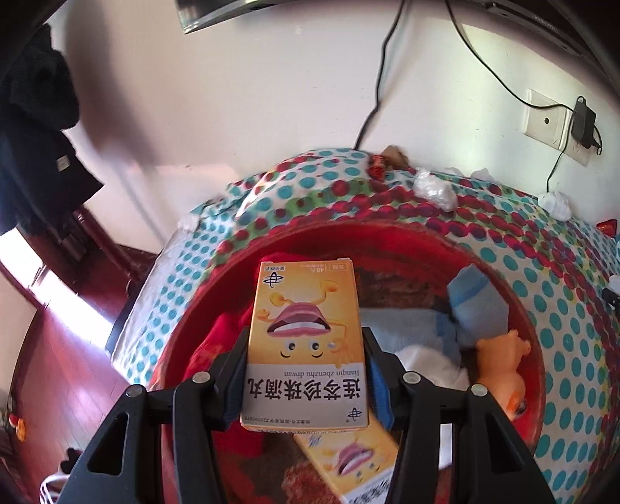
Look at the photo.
(1) i need the depth for the spot at x=174, y=94
a) 86 mm
b) 141 mm
c) 379 mm
d) 231 mm
Solution: c)
(2) need distance the spot at x=290, y=334 to the spot at x=174, y=177
a) 326 mm
b) 714 mm
c) 482 mm
d) 220 mm
Solution: b)
(3) Work out how far the spot at x=304, y=418 is from the camera's viewpoint.
a) 79 mm
b) 118 mm
Solution: a)
(4) whether the spot at x=307, y=310 is farther from the viewer than the spot at x=292, y=99
a) Yes
b) No
Solution: b)
(5) Please report the distance between the lens and the spot at x=123, y=369.
a) 363 mm
b) 765 mm
Solution: a)
(6) Which is closer to the camera if you compare the spot at x=290, y=334 and the spot at x=174, y=177?
a) the spot at x=174, y=177
b) the spot at x=290, y=334
Solution: b)
